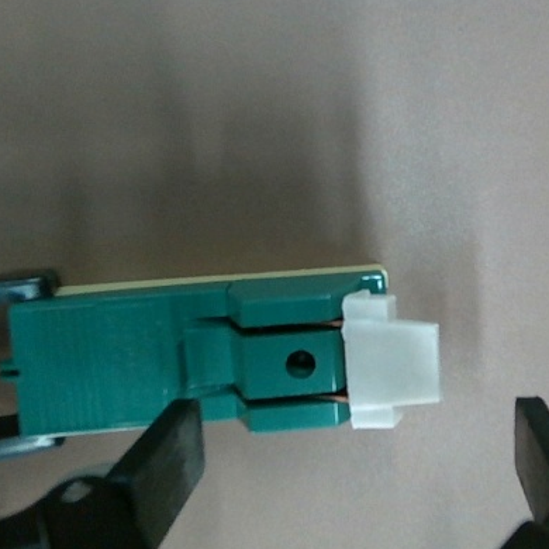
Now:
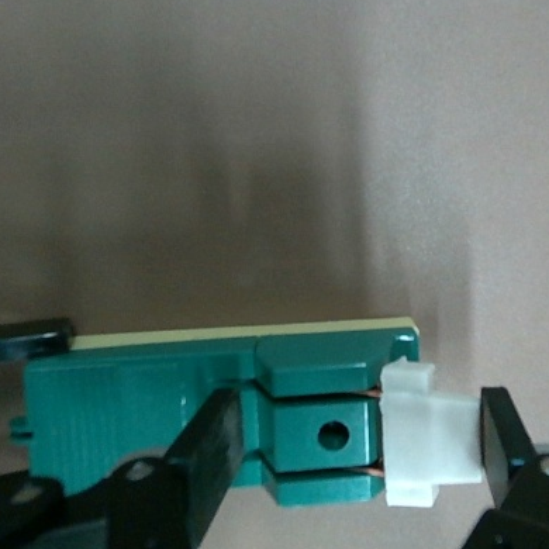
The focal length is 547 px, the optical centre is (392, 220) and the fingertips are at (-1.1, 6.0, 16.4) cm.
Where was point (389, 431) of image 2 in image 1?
[351, 357]
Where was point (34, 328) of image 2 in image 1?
[19, 275]
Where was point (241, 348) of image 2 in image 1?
[214, 288]
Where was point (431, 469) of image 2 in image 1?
[392, 391]
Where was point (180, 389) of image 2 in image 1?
[158, 327]
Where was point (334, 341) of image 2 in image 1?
[304, 281]
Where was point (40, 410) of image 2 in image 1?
[25, 348]
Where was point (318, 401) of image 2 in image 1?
[286, 332]
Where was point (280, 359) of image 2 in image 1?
[250, 294]
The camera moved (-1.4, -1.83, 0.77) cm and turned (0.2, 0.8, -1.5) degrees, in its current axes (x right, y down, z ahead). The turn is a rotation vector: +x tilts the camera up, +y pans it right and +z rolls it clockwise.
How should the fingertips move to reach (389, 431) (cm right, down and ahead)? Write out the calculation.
Match in image 1: (351, 357)
Lens distortion: small
With the camera's turn undone = (351, 357) rotated by (-0.2, -0.8, 1.5) degrees = (340, 358)
Disparity in y = 358 − 431 = -73 px
Pixels from centre = 358 − 220 = 138 px
Depth = (focal length × move down − pixels from centre × move ahead) / disparity = (547 × (-1.83) − 138 × 0.77) / (-73) = (-1001.01 − 106.26) / (-73) = -1107.27 / (-73) = 15.2 cm
Right of the camera = (x − centre x) × depth / focal length = (389 − 392) × 15.2 / 547 = -0.1 cm
Down from the camera = (y − centre y) × depth / focal length = (431 − 220) × 15.2 / 547 = 5.9 cm
From the fingertips = (right, down, depth) − fingertips = (-0.1, 5.9, 15.2) − (-1.1, 6.0, 16.4) = (1.0, -0.1, -1.2) cm
Between the fingers? yes
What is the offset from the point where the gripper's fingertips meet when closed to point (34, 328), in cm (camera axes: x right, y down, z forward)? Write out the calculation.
Match in image 1: (19, 275)
Lens distortion: small
With the camera's turn undone = (19, 275) rotated by (-0.2, -0.8, 1.5) degrees = (6, 267)
Disparity in y = 267 − 328 = -61 px
Pixels from centre = 267 − 220 = 47 px
Depth = (focal length × move down − pixels from centre × move ahead) / disparity = (547 × (-1.83) − 47 × 0.77) / (-61) = (-1001.01 − 36.19) / (-61) = -1037.2 / (-61) = 17.0 cm
Right of the camera ≈ -11.3 cm
Down from the camera ≈ 3.4 cm
From the fingertips = (right, down, depth) − fingertips = (-11.3, 3.4, 17.0) − (-1.1, 6.0, 16.4) = (-10.2, -2.6, 0.6) cm
Between the fingers? no
